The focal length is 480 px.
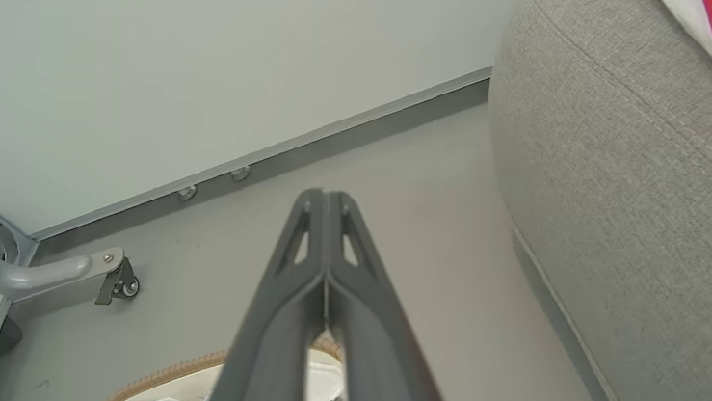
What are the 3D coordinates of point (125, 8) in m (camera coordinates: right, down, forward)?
(-0.291, -0.243, 0.554)

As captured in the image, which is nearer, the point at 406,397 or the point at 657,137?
the point at 406,397

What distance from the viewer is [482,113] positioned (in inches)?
29.94

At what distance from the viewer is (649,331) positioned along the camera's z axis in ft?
0.850

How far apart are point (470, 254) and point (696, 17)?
401 mm

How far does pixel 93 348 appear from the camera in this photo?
0.699 metres

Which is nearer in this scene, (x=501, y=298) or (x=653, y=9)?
(x=653, y=9)

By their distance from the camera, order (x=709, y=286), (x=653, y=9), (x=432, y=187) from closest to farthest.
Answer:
(x=709, y=286), (x=653, y=9), (x=432, y=187)

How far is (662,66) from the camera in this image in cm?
25.1

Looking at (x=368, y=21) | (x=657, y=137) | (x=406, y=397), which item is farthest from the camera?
(x=368, y=21)

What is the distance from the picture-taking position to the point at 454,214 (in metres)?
0.651

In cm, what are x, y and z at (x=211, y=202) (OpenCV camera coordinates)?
(-25.9, 0.6, 82.9)

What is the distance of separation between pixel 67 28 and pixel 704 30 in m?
0.646

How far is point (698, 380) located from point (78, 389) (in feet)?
2.383

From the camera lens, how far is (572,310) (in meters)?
0.374

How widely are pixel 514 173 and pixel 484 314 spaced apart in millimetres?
212

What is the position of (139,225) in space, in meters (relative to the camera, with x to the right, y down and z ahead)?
(-0.408, 0.048, 0.858)

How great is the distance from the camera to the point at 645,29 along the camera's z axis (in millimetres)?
266

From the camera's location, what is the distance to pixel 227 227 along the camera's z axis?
77.5 centimetres

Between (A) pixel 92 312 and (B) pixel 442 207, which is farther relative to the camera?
(A) pixel 92 312

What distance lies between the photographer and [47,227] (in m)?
0.802

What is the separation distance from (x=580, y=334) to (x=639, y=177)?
0.600ft

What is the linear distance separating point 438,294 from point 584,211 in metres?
0.310
